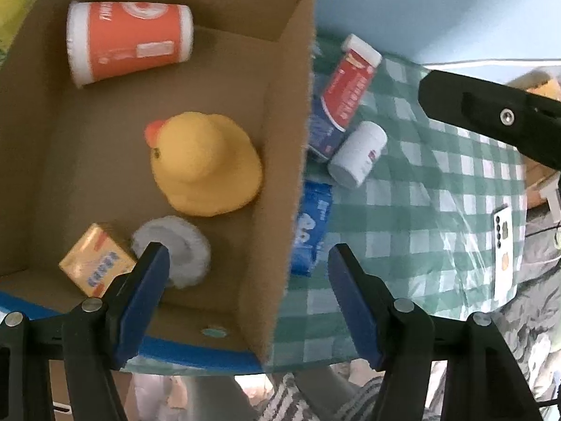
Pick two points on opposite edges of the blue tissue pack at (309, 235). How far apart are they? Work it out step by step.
True size ≈ 9.2 cm
Edge pixels: (302, 275), (319, 182)
Size in the image = √((319 - 302)² + (275 - 182)²) = 95 px
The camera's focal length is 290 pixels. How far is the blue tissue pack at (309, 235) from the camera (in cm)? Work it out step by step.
Distance = focal length · true size / size in the image = 290 · 9.2 / 95 = 28.1 cm
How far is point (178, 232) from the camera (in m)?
0.221
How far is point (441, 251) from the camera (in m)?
0.297
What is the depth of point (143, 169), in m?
0.254
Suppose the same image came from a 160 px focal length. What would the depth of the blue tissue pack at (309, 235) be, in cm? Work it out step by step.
Distance = focal length · true size / size in the image = 160 · 9.2 / 95 = 15.5 cm
